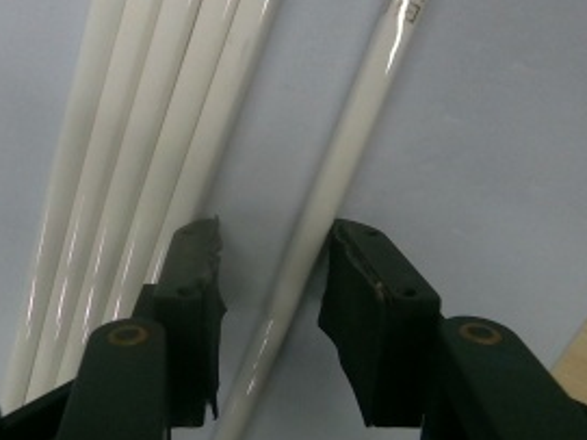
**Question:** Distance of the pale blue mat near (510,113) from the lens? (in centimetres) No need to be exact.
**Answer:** Approximately 11 centimetres.

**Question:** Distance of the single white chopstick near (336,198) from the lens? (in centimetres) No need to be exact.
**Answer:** Approximately 11 centimetres.

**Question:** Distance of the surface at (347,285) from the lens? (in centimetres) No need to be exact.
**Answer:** Approximately 8 centimetres.

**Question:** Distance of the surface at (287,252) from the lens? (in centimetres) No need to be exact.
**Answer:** Approximately 11 centimetres.

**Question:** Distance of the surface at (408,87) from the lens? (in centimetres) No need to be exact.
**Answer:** Approximately 10 centimetres.

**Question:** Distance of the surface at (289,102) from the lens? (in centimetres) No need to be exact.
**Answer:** Approximately 10 centimetres.

